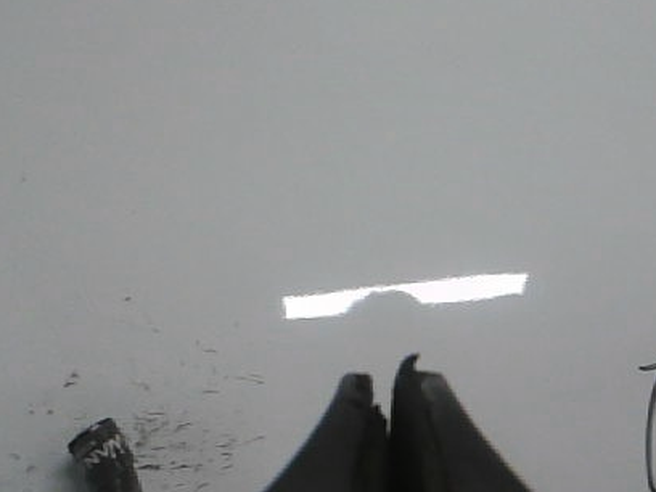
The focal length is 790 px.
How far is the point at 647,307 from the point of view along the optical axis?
38.8cm

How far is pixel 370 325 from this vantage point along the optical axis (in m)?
0.369

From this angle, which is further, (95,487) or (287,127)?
(287,127)

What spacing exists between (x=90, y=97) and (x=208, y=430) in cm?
15.7

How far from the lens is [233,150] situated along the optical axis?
0.370 m

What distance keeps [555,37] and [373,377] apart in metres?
0.196

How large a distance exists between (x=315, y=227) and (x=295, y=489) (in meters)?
0.287

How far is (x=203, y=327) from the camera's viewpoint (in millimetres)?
359

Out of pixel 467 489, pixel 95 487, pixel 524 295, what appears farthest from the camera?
pixel 524 295

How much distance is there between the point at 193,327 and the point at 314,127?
10.8cm

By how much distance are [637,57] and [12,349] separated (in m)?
0.331

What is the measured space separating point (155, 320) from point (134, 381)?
1.09 inches

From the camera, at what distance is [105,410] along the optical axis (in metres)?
0.350

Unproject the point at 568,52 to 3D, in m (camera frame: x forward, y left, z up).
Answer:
(0.398, -0.123, 0.100)

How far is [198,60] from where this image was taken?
37.3 centimetres

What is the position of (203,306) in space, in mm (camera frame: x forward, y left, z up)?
(360, 56, -27)

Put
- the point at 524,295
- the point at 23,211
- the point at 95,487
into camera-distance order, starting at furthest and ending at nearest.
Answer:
the point at 524,295
the point at 23,211
the point at 95,487

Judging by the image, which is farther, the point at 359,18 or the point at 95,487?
the point at 359,18

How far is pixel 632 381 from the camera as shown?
0.383m

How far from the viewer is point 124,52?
369 mm

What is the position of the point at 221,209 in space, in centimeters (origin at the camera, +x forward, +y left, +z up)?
(36.6, 4.9, 1.7)

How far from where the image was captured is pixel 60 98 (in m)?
0.363

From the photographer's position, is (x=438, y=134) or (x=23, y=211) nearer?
(x=23, y=211)
